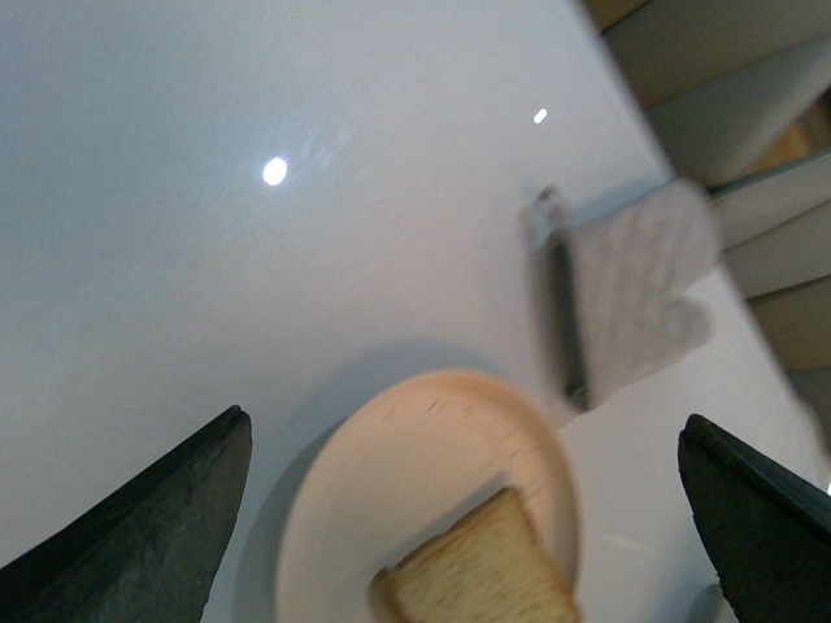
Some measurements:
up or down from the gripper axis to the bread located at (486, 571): down
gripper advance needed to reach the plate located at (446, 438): 17.2 centimeters
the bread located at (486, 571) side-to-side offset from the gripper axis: right by 3.4 centimeters
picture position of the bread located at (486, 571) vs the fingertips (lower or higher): lower
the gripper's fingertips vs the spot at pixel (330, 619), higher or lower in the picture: higher
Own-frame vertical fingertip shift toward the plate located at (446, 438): down
